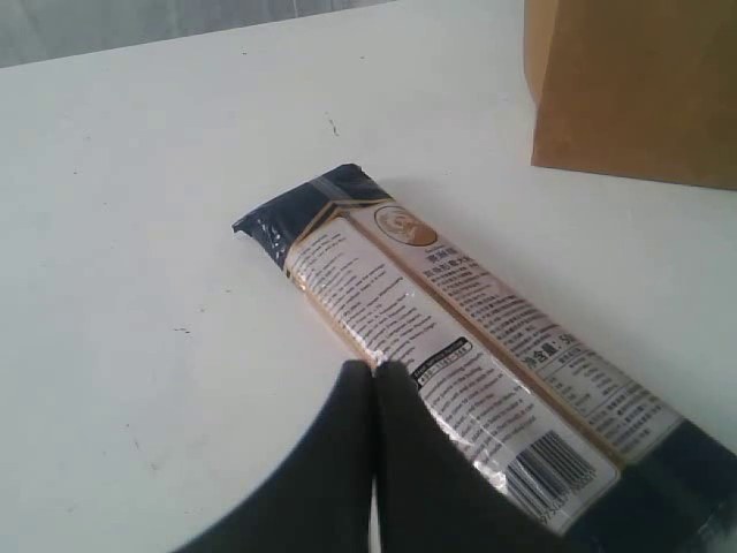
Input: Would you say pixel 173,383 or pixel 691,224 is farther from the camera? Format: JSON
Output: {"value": "pixel 691,224"}
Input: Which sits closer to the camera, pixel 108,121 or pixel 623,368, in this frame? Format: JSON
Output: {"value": "pixel 623,368"}
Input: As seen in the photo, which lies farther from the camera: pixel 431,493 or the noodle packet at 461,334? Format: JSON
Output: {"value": "noodle packet at 461,334"}
